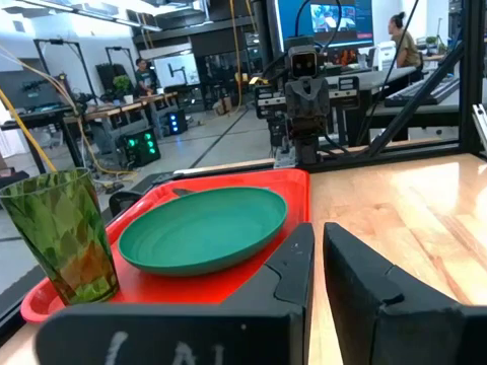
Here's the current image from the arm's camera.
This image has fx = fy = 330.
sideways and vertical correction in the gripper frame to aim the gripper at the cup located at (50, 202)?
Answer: 10.1 in left, 3.0 in down
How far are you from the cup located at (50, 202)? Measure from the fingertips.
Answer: 13.5 in
